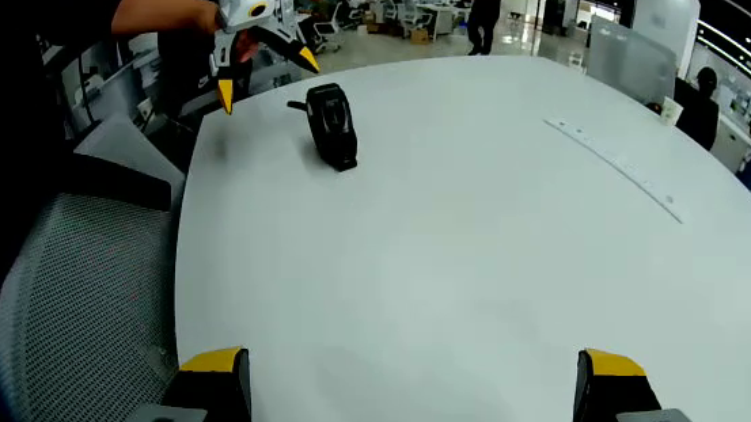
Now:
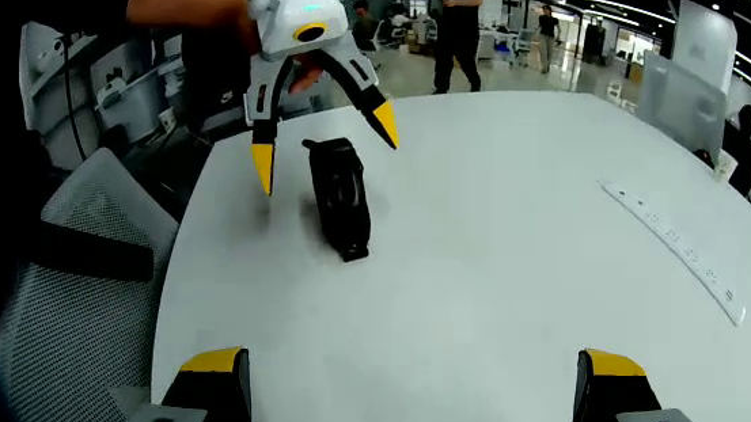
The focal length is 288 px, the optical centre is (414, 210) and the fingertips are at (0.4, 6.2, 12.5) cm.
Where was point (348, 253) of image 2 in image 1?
[341, 164]
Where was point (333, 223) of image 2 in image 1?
[328, 144]
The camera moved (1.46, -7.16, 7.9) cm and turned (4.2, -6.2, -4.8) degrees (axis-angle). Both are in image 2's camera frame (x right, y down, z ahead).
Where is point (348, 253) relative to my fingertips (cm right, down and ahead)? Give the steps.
Same point in image 1: (341, 164)
Lens distortion: small
Corrected for the turn = (341, 164) rotated by (-4.2, 6.2, 4.8) degrees = (377, 182)
Shift in y = 182 - 253 = -71 px
Pixels from centre = 182 - 210 = -28 px
Depth = (focal length × move down - pixels from centre × move ahead) / shift = (288 × (-7.16) - (-28) × 7.9) / (-71) = (-2062.08 - (-221.2)) / (-71) = -1840.88 / (-71) = 25.9 cm
Right of the camera ≈ -6.1 cm
Down from the camera ≈ 3.9 cm
Offset = (right, down, depth) - fingertips = (-6.1, 3.9, 25.9) - (0.4, 6.2, 12.5) = (-6.5, -2.3, 13.4) cm
Would closing now pinch that exact spot? no
